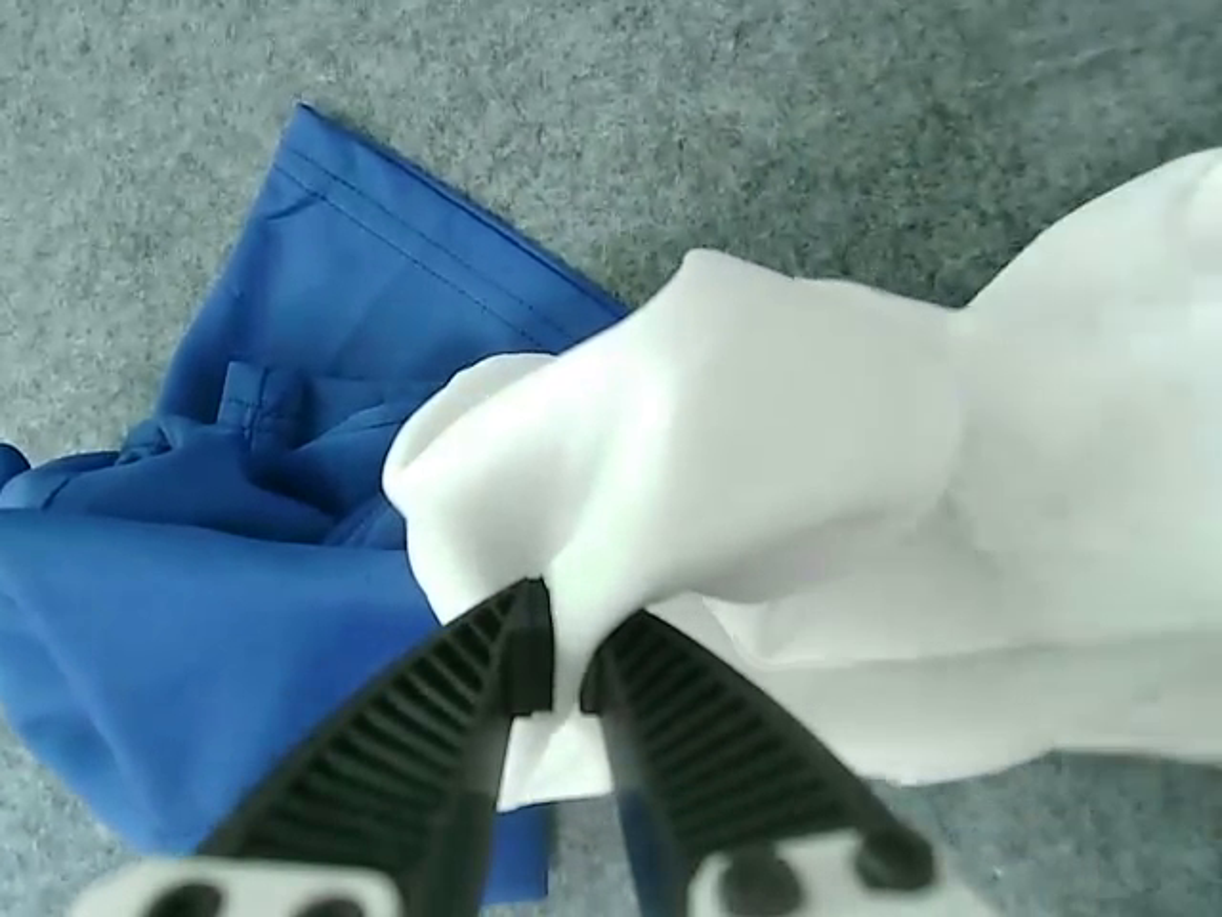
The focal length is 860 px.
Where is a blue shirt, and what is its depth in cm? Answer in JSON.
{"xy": [210, 572], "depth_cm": 15.5}
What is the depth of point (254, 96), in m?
0.240
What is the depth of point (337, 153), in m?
0.224
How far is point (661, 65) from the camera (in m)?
0.210
